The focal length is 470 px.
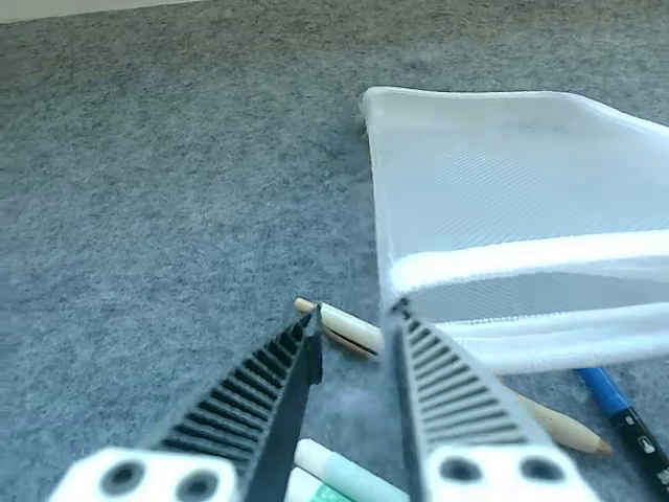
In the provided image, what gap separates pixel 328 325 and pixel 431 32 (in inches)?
9.99

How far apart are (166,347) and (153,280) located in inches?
1.57

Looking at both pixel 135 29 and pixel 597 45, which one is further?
pixel 135 29

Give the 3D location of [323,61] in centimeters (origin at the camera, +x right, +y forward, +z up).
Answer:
(-0.9, 34.3, 13.8)

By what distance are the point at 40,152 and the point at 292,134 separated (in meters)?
0.163

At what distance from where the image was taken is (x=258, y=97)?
1.058ft

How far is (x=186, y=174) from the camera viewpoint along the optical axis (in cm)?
28.5

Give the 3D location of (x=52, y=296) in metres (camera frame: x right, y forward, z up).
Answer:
(-0.144, 0.242, -0.023)

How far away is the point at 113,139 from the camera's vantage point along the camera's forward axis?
307mm

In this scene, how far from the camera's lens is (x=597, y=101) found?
304 mm

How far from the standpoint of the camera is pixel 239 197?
0.273m

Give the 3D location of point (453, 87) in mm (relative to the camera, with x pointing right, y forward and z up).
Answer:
(79, 318, 110)

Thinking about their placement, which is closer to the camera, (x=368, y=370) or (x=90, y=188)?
(x=368, y=370)

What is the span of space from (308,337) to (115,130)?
258 millimetres

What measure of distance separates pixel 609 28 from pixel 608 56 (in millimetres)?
39

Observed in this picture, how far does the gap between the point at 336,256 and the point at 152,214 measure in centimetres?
11.0

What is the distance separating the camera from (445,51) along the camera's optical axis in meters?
0.341

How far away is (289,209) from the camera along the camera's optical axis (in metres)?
0.266

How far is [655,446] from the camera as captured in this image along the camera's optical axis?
0.177 meters

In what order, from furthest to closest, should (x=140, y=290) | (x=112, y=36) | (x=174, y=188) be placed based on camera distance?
(x=112, y=36), (x=174, y=188), (x=140, y=290)

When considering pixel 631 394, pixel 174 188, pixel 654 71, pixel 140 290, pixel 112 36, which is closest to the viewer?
pixel 631 394

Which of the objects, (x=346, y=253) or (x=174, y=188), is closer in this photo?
(x=346, y=253)

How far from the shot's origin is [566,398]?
7.85 inches
